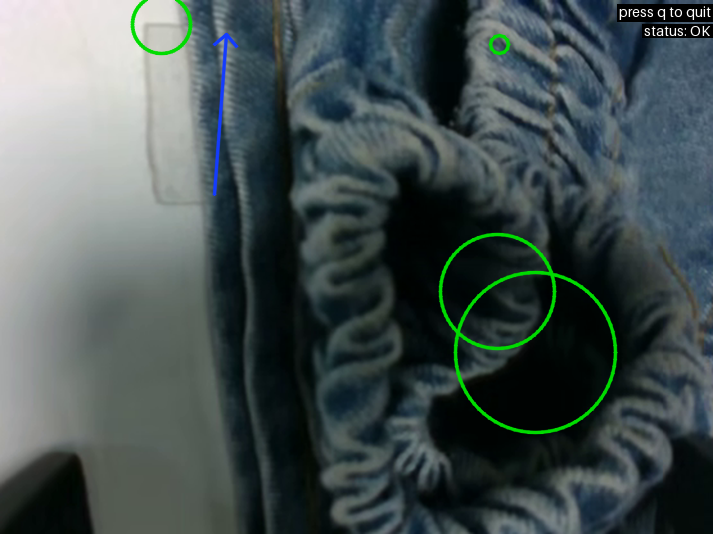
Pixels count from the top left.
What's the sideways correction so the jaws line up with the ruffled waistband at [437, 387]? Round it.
right by 1 cm
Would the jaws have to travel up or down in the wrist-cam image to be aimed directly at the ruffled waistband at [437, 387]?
up
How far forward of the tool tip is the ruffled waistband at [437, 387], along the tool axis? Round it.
1 cm
